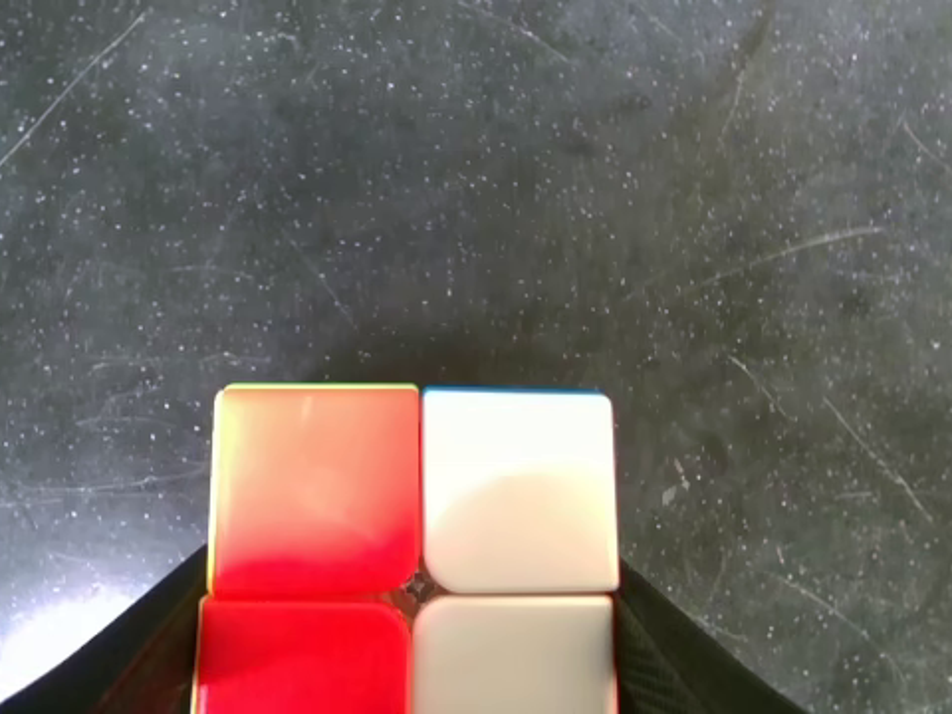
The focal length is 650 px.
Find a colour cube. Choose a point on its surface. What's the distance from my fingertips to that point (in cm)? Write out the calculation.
Where the fingertips would meet: pixel (413, 563), depth ≈ 9.9 cm
Colour cube: pixel (385, 482), depth ≈ 8.8 cm
Forward = object depth − fingertip depth = 8.8 − 9.9 = -1.1 cm
Right of the fingertips ≈ -0.4 cm
Down from the fingertips ≈ -1.4 cm
Total distance = √(forward² + right² + down²) = √((-1.1)² + (-0.4)² + (-1.4)²) = 1.8 cm
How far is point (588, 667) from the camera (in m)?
0.09
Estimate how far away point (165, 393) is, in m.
0.13
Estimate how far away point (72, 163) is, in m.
0.13
